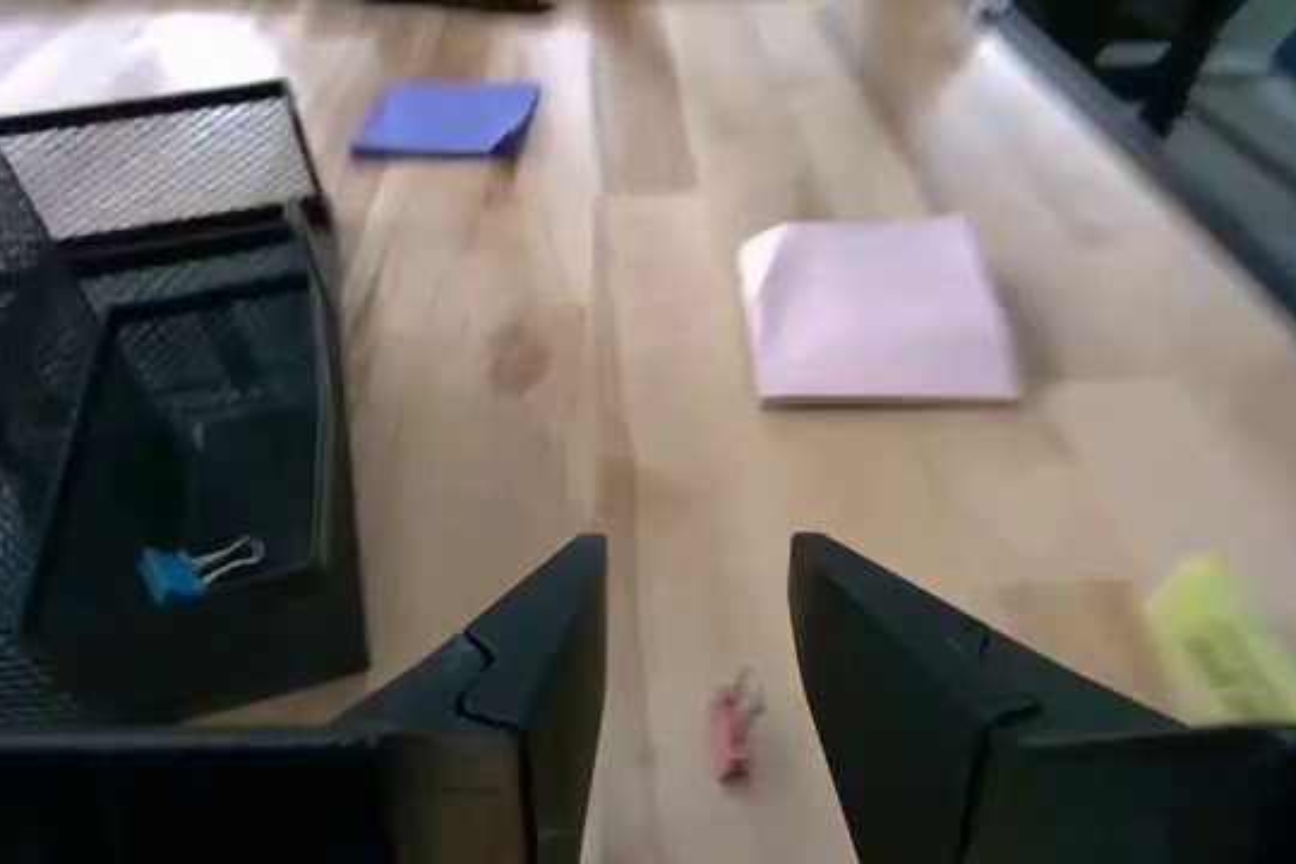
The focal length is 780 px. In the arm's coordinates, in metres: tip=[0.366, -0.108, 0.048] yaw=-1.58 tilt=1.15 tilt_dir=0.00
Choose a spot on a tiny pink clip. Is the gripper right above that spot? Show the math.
Tiny pink clip: at (728, 726)
Where the gripper would land: (697, 772)
Error right in the image ≈ 0.007 m
Error up in the image ≈ 0.009 m
Image right, in the arm's axes = (cos(yaw), sin(yaw)) = (cos(-1.58), sin(-1.58)) = (-0.009, -1.000)
Image up, in the arm's axes = (-sin(yaw), cos(yaw)) = (1.000, -0.009)
Move = error right × image right + error up × image up = 0.007 × (-0.009, -1.000) + 0.009 × (1.000, -0.009) = (0.009, -0.007) m
Target = tip + move = (0.366, -0.108) + (0.009, -0.007) = (0.375, -0.115) m
Length of the move = √(0.009² + (-0.007)²) = 0.011 m
Lined up (within 0.02 m)? 0.011 < 0.02, so yes
